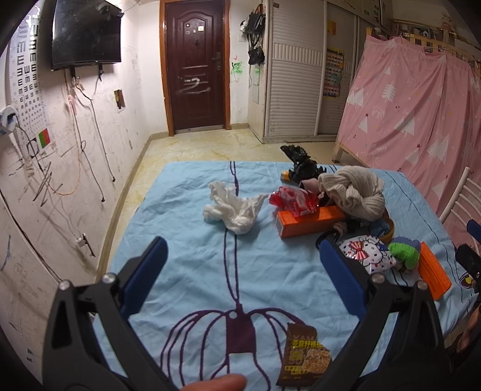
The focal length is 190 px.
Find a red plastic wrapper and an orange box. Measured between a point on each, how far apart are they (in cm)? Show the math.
Red plastic wrapper: pixel (299, 201), depth ≈ 20.4 cm
Orange box: pixel (289, 226), depth ≈ 20.6 cm
Gap in the image plane ≈ 3.0 cm
Depth gap = 20.6 − 20.4 = 0.2 cm
Straight-line distance = √(gap in the image plane² + depth gap²) = √(3.0² + 0.2²) = 3.0 cm
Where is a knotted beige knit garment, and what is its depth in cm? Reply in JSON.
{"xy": [354, 188], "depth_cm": 20.4}
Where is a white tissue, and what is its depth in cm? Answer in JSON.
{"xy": [237, 212], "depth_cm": 22.7}
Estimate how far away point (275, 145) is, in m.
2.198
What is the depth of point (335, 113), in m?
2.218
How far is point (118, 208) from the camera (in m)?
1.204
